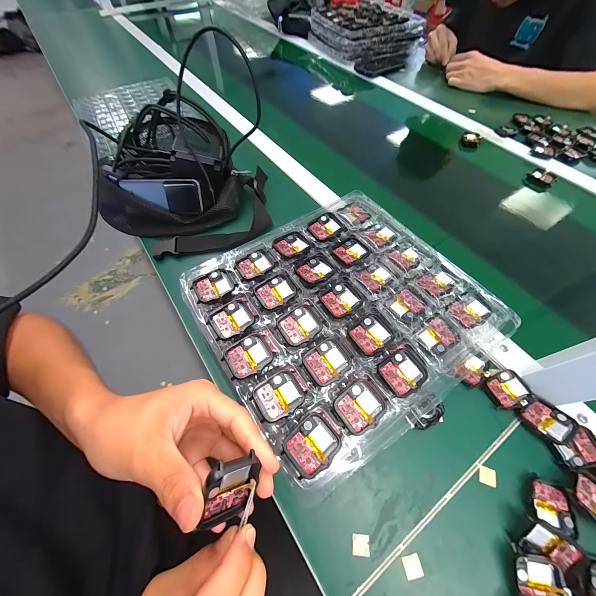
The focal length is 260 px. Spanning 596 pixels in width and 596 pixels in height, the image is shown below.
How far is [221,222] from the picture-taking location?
1.450 ft

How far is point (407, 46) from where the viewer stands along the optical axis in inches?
32.58

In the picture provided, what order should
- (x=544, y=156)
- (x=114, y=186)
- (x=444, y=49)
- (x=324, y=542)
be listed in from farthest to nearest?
(x=444, y=49) > (x=544, y=156) > (x=114, y=186) > (x=324, y=542)

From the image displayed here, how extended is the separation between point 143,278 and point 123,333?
0.898ft

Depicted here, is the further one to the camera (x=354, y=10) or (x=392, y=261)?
(x=354, y=10)

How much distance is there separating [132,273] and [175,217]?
1.046m

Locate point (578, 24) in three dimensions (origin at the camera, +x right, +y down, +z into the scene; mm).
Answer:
(752, -733, 692)

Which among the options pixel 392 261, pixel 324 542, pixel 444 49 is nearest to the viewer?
pixel 324 542

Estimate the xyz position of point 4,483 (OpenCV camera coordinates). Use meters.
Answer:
(-0.248, 0.157, 0.218)

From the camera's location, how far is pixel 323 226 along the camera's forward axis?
0.353 meters

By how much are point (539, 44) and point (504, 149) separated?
50.7 centimetres

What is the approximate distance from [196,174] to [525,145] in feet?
2.262

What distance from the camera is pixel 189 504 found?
0.481 ft

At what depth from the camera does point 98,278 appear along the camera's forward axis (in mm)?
1239

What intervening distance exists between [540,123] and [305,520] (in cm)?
92.1

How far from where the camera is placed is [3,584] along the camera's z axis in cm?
19.8

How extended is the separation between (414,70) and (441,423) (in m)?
1.131

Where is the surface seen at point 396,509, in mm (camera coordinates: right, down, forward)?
(96, 207, 253)

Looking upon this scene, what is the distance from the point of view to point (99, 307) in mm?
1175

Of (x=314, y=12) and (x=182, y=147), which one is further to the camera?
(x=314, y=12)

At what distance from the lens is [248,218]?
0.446 meters

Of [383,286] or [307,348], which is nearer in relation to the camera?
[307,348]

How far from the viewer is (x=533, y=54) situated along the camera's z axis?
30.28 inches
